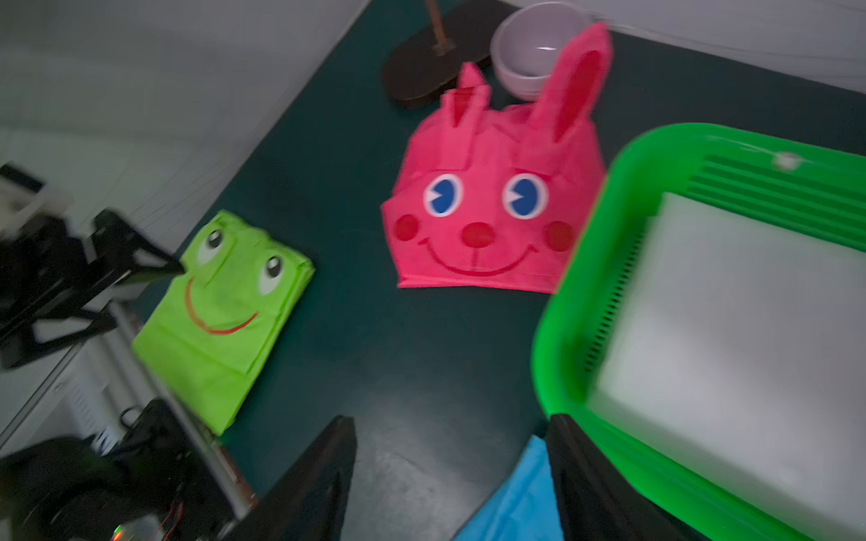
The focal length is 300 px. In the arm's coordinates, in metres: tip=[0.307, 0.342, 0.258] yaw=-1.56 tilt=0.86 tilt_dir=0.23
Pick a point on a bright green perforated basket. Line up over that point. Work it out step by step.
Bright green perforated basket: at (792, 185)
Spot straight below the gripper: (499, 408)
Error right in the picture ≈ 0.239 m
Error up in the picture ≈ 0.155 m
Picture right, in the arm's axes = (cos(yaw), sin(yaw)) = (cos(-1.56), sin(-1.56)) = (0.011, -1.000)
Picture up, in the arm's axes = (-sin(yaw), cos(yaw)) = (1.000, 0.011)
Move = error right * picture right + error up * picture up = 0.239 * (0.011, -1.000) + 0.155 * (1.000, 0.011) = (0.158, -0.237) m
Goal = tip + move = (0.307, 0.342) + (0.158, -0.237) = (0.465, 0.105) m
Distance to move = sqrt(0.158^2 + (-0.237)^2) = 0.285 m
Lined up before the move (within 0.02 m)? 0.285 >= 0.02, so no
